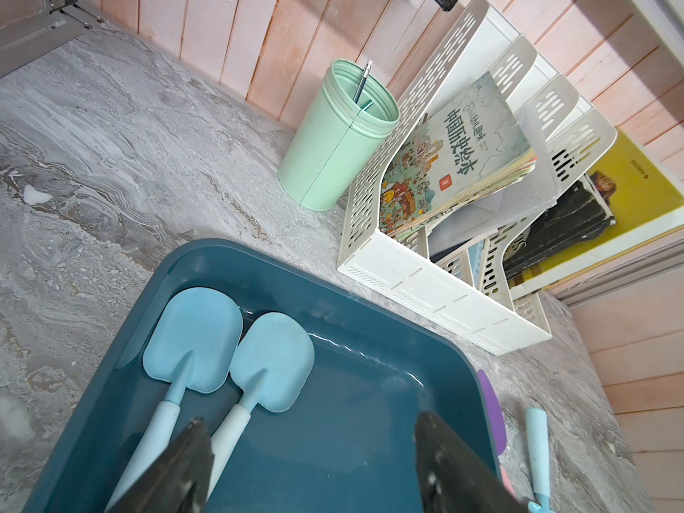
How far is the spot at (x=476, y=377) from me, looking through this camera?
331 millimetres
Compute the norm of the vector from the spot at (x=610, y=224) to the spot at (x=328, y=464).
431 millimetres
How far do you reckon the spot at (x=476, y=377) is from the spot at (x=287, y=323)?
216 millimetres
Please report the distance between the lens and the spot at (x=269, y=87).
490 millimetres
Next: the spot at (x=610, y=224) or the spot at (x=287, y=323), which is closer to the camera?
the spot at (x=287, y=323)
